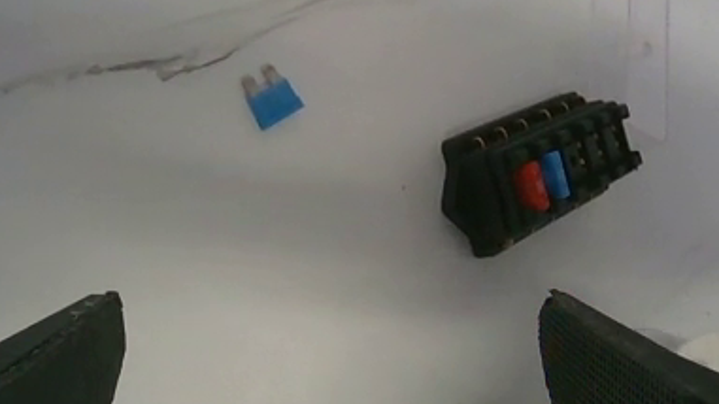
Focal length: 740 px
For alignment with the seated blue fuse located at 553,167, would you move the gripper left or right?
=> right
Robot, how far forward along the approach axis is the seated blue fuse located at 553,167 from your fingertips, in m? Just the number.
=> 0.120
